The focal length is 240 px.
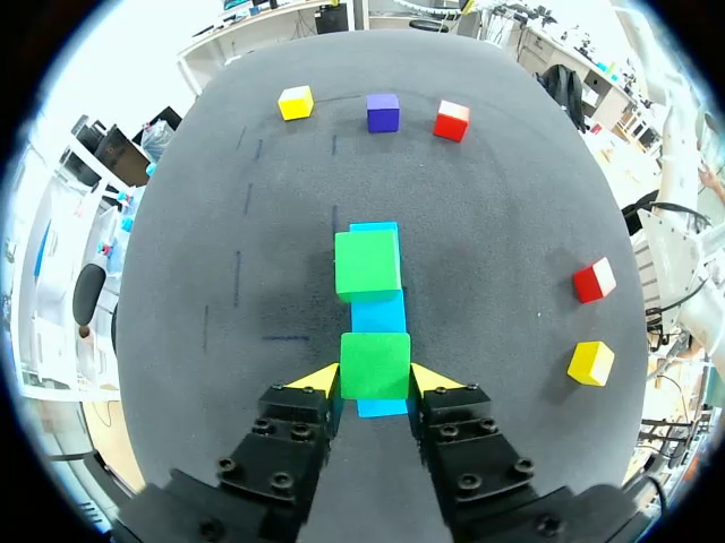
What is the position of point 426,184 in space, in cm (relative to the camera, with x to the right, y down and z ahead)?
(4.5, -7.9, 19.0)

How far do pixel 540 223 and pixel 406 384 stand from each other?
193 mm

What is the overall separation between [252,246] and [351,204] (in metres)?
0.090

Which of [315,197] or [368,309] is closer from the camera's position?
[368,309]

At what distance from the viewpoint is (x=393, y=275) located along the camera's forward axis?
0.109 metres

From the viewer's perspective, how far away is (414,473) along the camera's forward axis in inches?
5.06

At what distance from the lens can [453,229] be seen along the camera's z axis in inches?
7.01

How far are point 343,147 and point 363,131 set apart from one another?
30 mm

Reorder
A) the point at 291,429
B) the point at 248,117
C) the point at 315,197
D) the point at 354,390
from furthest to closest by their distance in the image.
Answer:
the point at 248,117 > the point at 315,197 > the point at 354,390 > the point at 291,429

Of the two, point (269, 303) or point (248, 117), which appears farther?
point (248, 117)

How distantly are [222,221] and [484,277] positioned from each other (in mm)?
232

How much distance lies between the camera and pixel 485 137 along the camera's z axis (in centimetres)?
20.9

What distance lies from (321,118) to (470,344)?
10.51 inches

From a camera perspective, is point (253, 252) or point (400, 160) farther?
point (400, 160)

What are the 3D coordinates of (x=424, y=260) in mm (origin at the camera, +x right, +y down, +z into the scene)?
(37, -12, 172)

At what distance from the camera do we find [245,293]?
168 mm

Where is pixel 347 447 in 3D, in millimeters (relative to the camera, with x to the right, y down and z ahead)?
(-19, 121, 137)

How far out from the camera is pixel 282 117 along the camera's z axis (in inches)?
8.86

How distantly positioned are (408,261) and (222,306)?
152 mm

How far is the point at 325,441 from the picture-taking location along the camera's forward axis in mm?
71

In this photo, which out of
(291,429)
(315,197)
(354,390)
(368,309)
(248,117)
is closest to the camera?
(291,429)

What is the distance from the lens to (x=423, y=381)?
8.7 cm

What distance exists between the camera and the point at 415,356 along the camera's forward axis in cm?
15.4
